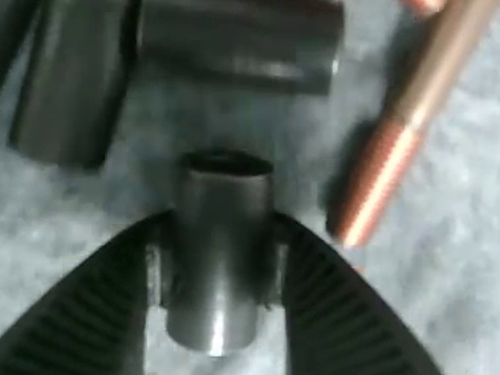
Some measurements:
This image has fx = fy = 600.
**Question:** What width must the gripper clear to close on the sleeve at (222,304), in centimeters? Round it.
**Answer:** 2 cm.

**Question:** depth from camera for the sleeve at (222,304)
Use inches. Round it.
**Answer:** 4 in.

